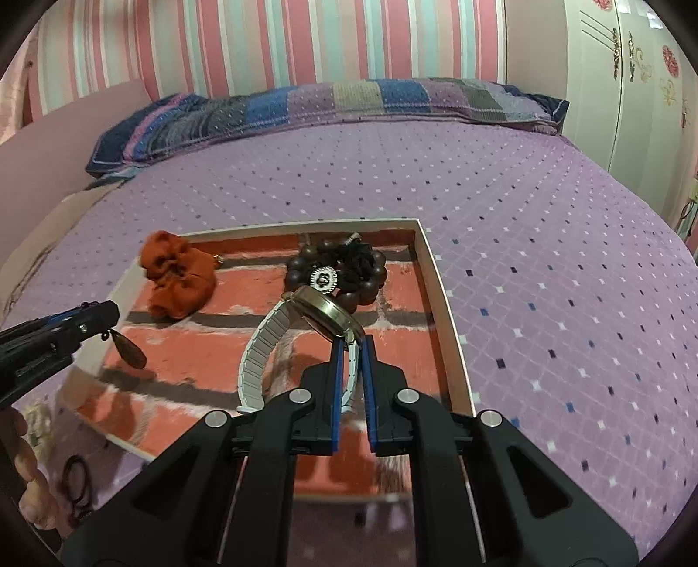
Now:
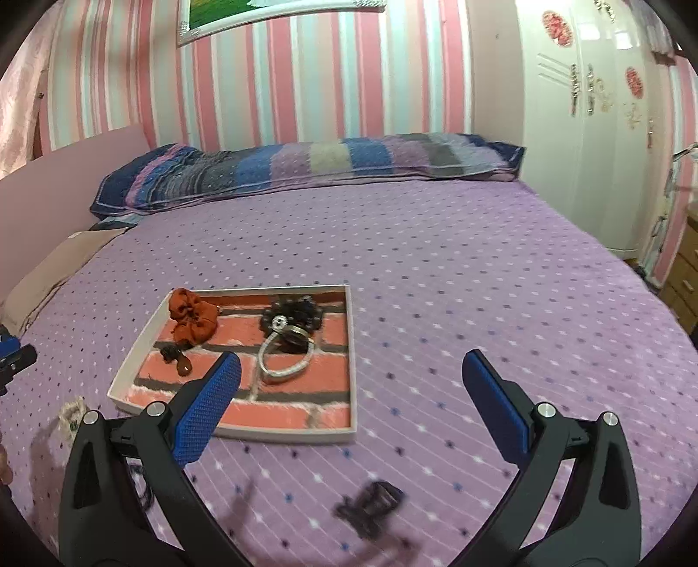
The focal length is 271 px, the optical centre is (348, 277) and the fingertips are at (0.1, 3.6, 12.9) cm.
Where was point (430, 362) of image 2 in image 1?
[546, 339]
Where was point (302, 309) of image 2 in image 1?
[357, 254]
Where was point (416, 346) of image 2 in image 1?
[524, 314]
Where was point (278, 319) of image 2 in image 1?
[320, 273]
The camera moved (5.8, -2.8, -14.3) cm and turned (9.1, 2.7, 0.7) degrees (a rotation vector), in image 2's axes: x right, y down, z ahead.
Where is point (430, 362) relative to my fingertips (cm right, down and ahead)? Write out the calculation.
Match in image 1: (546, 339)
Lens distortion: too large to triangulate
Depth: about 32.2 cm
Right of the camera: about 10.5 cm
Down from the camera: about 10.8 cm
Offset = (right, down, depth) - fingertips = (10.5, 10.8, 32.2) - (0.1, 3.6, 12.9) = (10.4, 7.2, 19.3) cm
Between the fingers? no
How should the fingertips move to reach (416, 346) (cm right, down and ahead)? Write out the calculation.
Match in image 1: (524, 314)
Lens distortion: too large to triangulate
Depth: about 34.6 cm
Right of the camera: about 9.2 cm
Down from the camera: about 9.2 cm
Offset = (right, down, depth) - fingertips = (9.2, 9.2, 34.6) - (0.1, 3.6, 12.9) = (9.1, 5.6, 21.7) cm
Between the fingers? no
